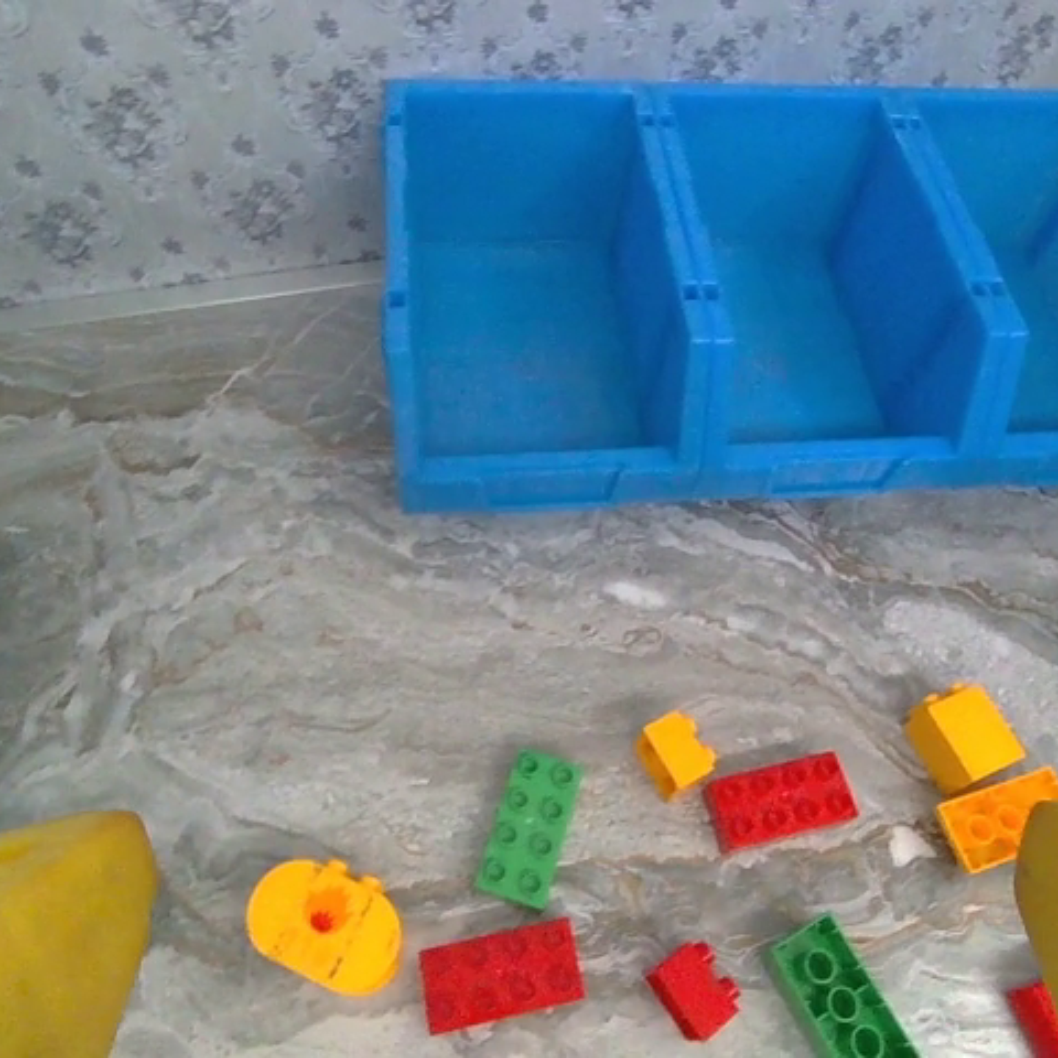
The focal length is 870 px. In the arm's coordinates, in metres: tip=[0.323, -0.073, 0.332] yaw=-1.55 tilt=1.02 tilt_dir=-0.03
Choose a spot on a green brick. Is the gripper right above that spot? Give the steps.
Green brick: at (525, 838)
Spot straight below the gripper: (518, 1020)
Error right in the image ~ 0.000 m
Error up in the image ~ 0.070 m
Image right, in the arm's axes = (cos(yaw), sin(yaw)) = (cos(-1.55), sin(-1.55)) = (0.021, -1.000)
Image up, in the arm's axes = (-sin(yaw), cos(yaw)) = (1.000, 0.021)
Move = error right * image right + error up * image up = 0.000 * (0.021, -1.000) + 0.070 * (1.000, 0.021) = (0.070, 0.001) m
Target = tip + move = (0.323, -0.073) + (0.070, 0.001) = (0.393, -0.072) m
Length of the move = sqrt(0.070**2 + 0.001**2) = 0.070 m
Lined up (within 0.02 m)? 0.070 >= 0.02, so no
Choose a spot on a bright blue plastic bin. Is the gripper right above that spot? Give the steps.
Bright blue plastic bin: at (668, 292)
Spot straight below the gripper: (518, 1020)
Error right in the image ~ 0.064 m
Error up in the image ~ 0.322 m
Image right, in the arm's axes = (cos(yaw), sin(yaw)) = (cos(-1.55), sin(-1.55)) = (0.021, -1.000)
Image up, in the arm's axes = (-sin(yaw), cos(yaw)) = (1.000, 0.021)
Move = error right * image right + error up * image up = 0.064 * (0.021, -1.000) + 0.322 * (1.000, 0.021) = (0.323, -0.057) m
Target = tip + move = (0.323, -0.073) + (0.323, -0.057) = (0.646, -0.130) m
Length of the move = sqrt(0.323**2 + (-0.057)**2) = 0.328 m
Lined up (within 0.02 m)? 0.328 >= 0.02, so no
